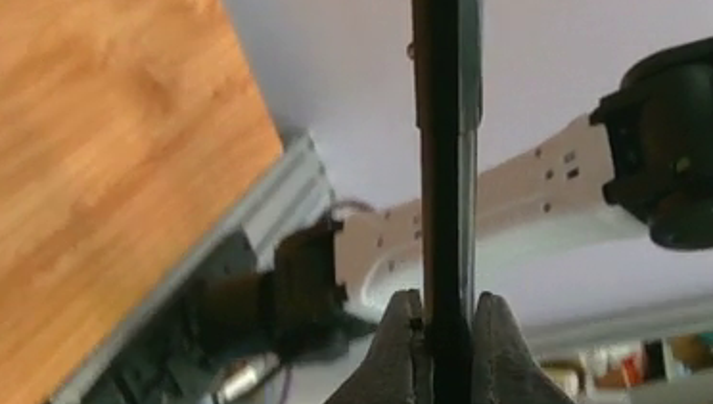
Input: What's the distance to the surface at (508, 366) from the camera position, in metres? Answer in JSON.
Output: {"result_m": 0.103}
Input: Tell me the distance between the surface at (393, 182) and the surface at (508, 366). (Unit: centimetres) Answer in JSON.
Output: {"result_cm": 78.9}
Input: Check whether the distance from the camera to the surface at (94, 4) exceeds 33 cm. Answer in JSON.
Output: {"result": true}
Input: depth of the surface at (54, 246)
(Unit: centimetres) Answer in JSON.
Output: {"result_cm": 51.4}
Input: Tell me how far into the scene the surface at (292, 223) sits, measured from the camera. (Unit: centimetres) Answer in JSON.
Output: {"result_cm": 79.9}
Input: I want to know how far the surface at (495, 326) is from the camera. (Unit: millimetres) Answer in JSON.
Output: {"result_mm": 120}
